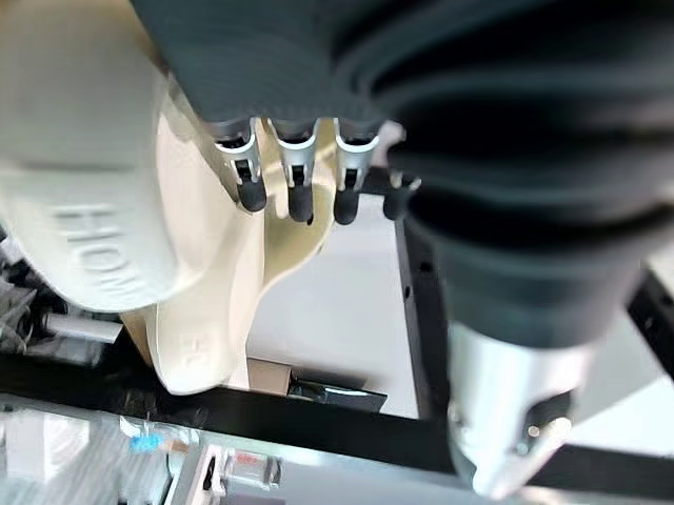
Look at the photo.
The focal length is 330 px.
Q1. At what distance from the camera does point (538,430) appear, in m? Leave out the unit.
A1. 0.088

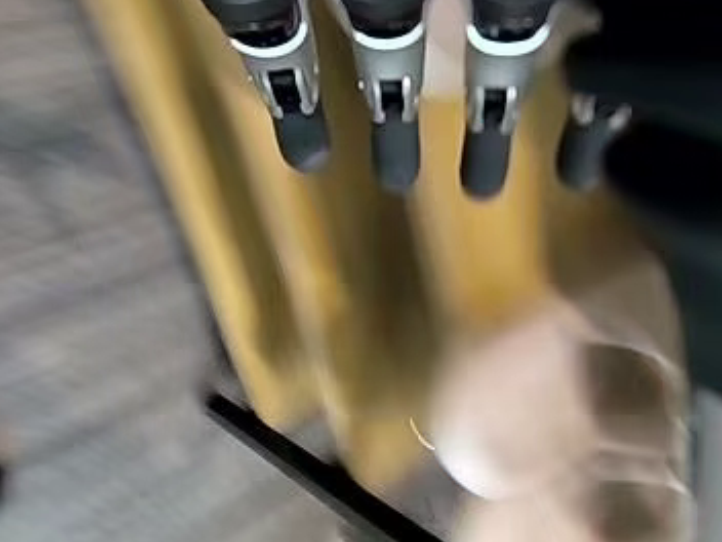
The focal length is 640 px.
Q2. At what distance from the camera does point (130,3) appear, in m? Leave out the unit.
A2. 0.587

